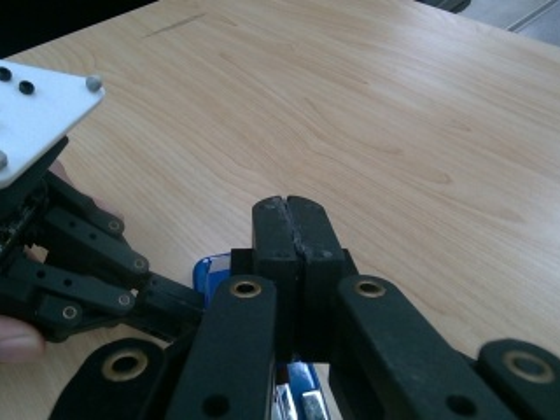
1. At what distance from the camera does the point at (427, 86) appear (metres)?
0.353
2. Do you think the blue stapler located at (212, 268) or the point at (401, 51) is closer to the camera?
blue stapler located at (212, 268)
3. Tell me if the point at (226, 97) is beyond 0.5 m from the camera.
No
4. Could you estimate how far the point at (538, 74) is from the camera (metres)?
0.367
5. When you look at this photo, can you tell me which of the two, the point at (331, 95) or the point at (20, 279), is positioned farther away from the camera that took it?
point at (331, 95)
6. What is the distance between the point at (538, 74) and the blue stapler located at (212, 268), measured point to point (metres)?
0.356
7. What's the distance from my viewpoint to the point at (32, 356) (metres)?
0.138
